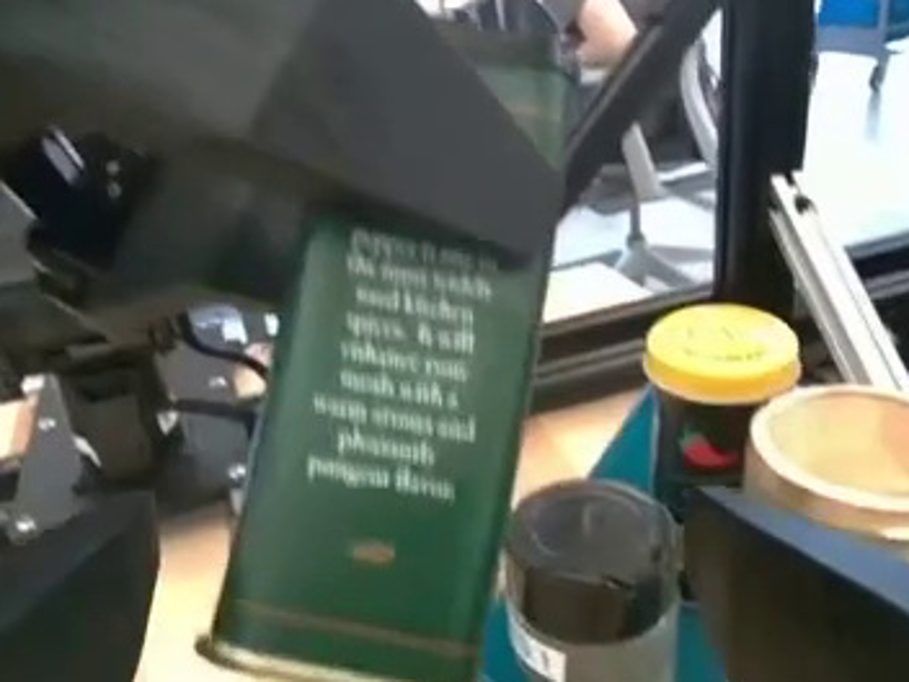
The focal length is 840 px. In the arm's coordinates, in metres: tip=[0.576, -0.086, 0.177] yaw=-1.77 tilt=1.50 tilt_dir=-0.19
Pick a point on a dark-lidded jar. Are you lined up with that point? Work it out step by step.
Dark-lidded jar: at (592, 551)
Going straight down, the gripper lands at: (436, 528)
Error right in the image ≈ 0.036 m
Error up in the image ≈ 0.083 m, after correcting for the viewing angle (in raw pixels, the point is below the landing spot)
Image right, in the arm's axes = (cos(yaw), sin(yaw)) = (cos(-1.77), sin(-1.77)) = (-0.198, -0.980)
Image up, in the arm's axes = (-sin(yaw), cos(yaw)) = (0.980, -0.198)
Move = error right × image right + error up × image up = 0.036 × (-0.198, -0.980) + 0.083 × (0.980, -0.198) = (0.074, -0.052) m
Goal = tip + move = (0.576, -0.086) + (0.074, -0.052) = (0.650, -0.138) m
Distance to move = √(0.074² + (-0.052)²) = 0.090 m
Lined up (within 0.02 m)? 0.090 ≥ 0.02, so no
